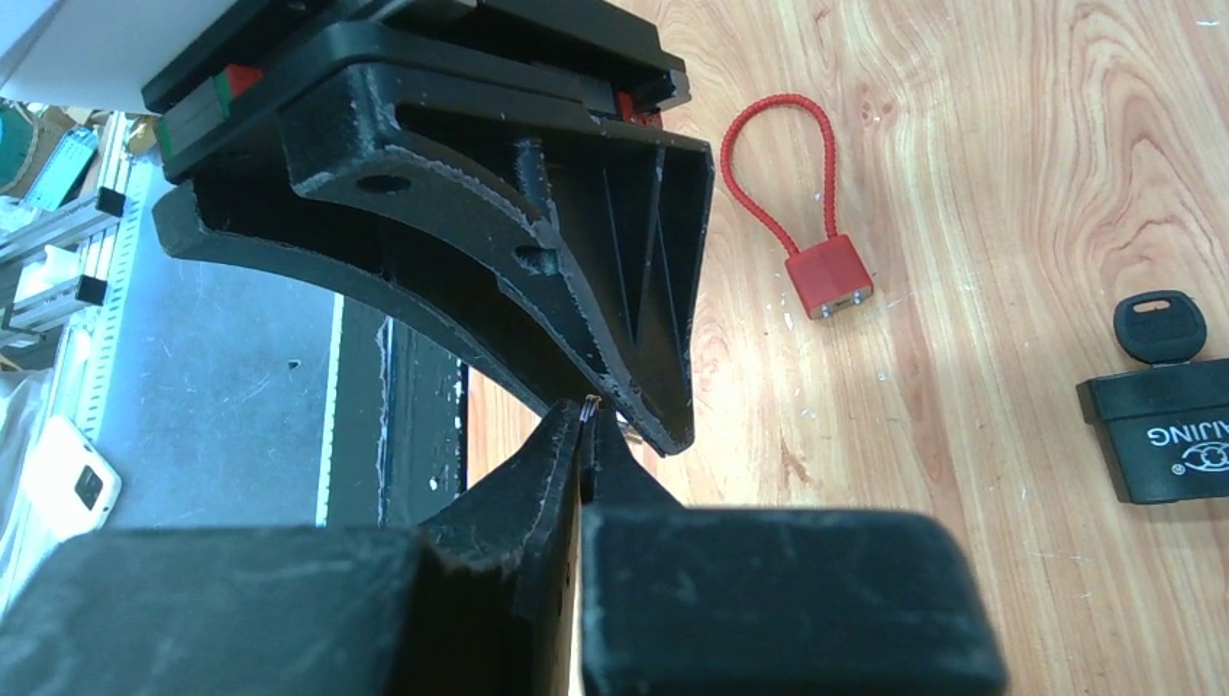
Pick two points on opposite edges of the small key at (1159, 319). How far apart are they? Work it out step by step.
Physical size ≈ 2.9 cm
Edge pixels: (1157, 292), (1163, 364)
Size in the image = √((1163 − 1157)² + (364 − 292)²) = 72 px
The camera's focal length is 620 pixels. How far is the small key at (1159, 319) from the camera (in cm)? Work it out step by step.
Distance = focal length × physical size / size in the image = 620 × 2.9 / 72 = 25.0 cm
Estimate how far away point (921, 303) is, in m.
0.298
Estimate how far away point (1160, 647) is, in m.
0.230
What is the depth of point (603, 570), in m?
0.033
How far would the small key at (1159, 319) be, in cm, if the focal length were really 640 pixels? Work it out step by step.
Distance = focal length × physical size / size in the image = 640 × 2.9 / 72 = 25.8 cm
